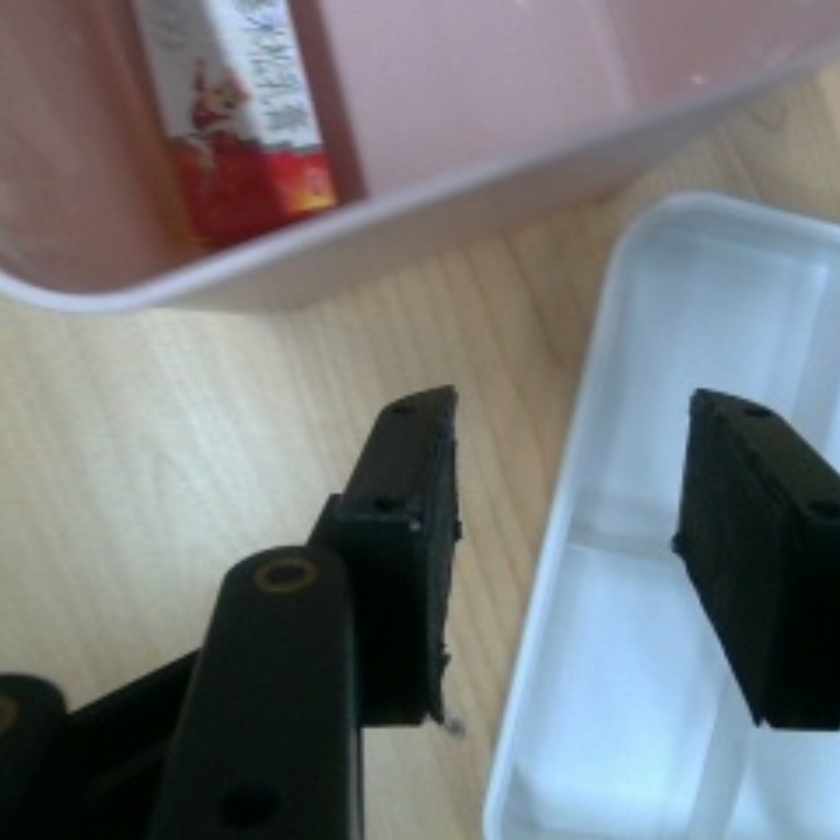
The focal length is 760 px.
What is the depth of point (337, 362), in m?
0.240
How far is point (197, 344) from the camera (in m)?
0.235
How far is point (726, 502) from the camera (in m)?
0.092
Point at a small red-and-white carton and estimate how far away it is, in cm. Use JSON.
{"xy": [232, 117], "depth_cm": 21.3}
